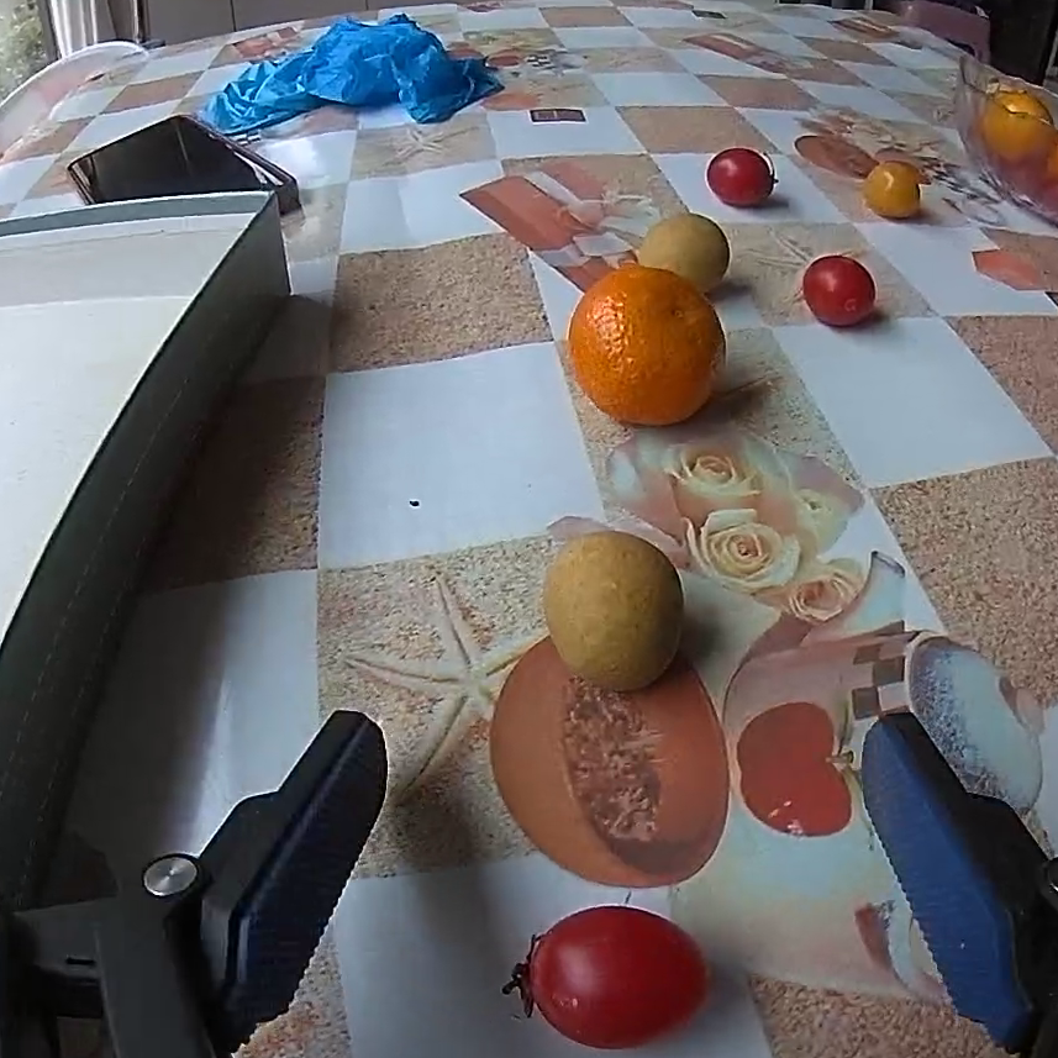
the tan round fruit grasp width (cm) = 2.5
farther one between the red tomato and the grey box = grey box
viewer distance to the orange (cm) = 16.5
